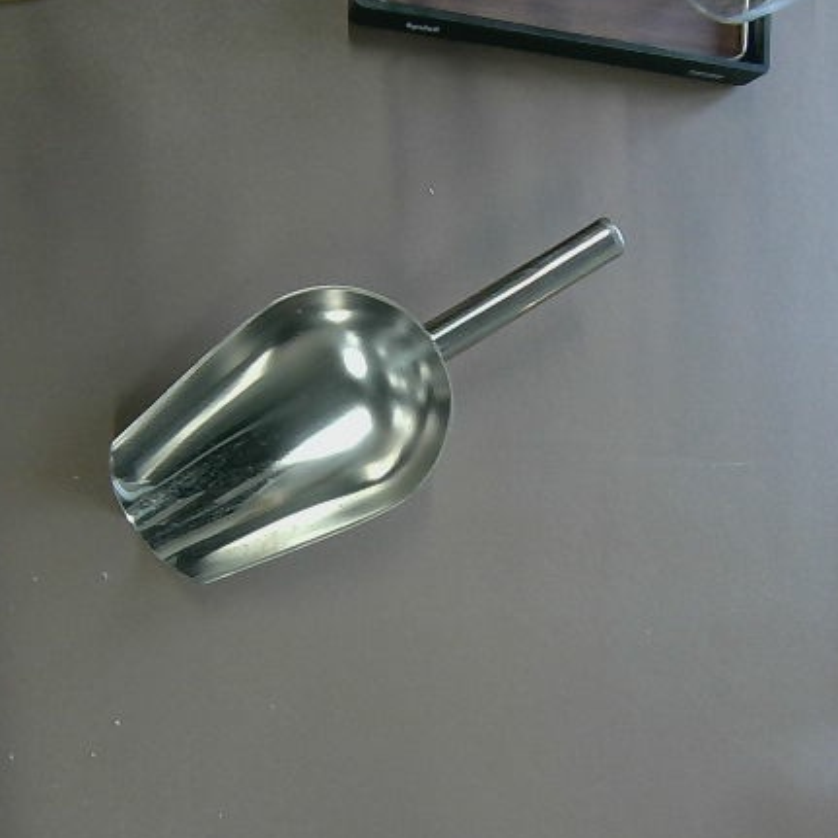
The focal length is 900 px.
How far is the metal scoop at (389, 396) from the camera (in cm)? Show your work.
True span ~ 8.8 cm
Opposite edges: (311, 289), (434, 459)
Apparent span = sqrt((434 - 311)**2 + (459 - 289)**2) = 210 px
Depth = focal length * true span / apparent span = 900 * 8.8 / 210 = 37.7 cm
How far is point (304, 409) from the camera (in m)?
0.383
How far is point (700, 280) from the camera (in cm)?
46.4
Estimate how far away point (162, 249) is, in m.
0.391
